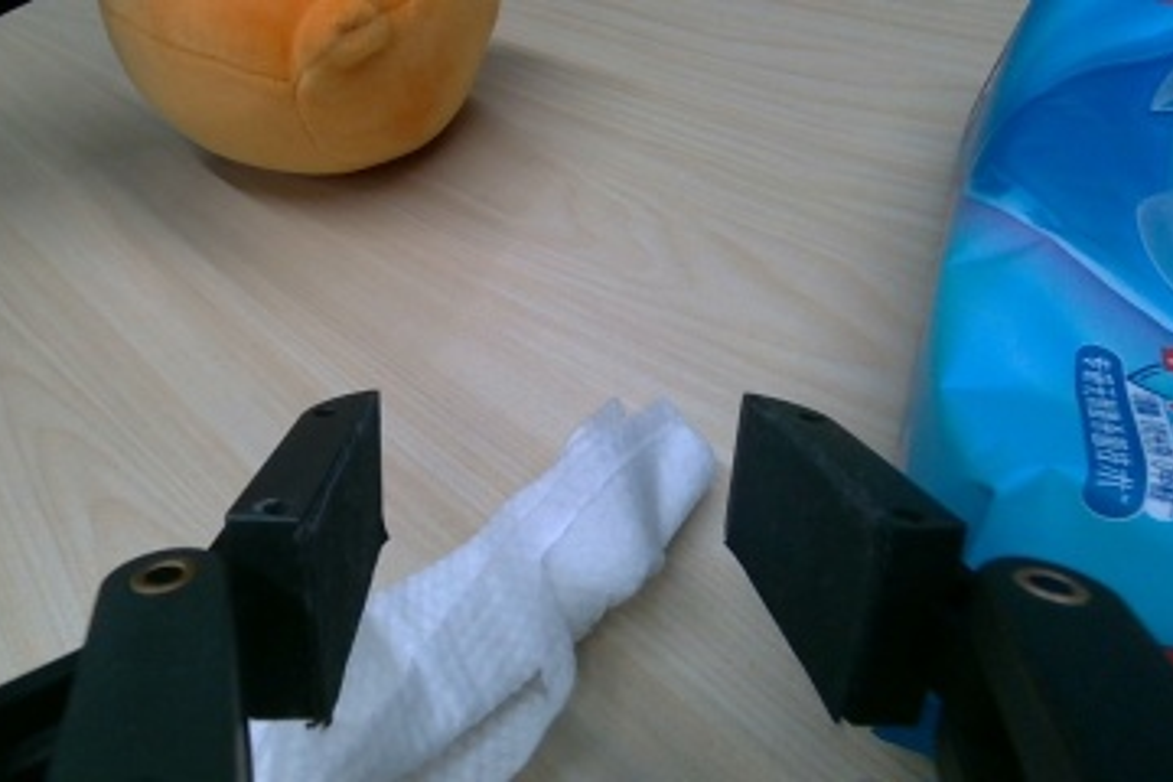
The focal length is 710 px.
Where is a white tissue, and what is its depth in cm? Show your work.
Location: (461, 659)
Opposite edges: (435, 565), (570, 693)
Size in pixels = √((570 - 435)² + (693 - 565)²) = 186 px
True size ≈ 3.9 cm
Distance from the camera = focal length × true size / size in pixels = 710 × 3.9 / 186 = 14.9 cm
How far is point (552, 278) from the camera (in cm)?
22.7
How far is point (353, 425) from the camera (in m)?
0.094
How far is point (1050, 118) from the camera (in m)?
0.148
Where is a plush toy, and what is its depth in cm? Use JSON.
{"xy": [307, 86], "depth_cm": 22.4}
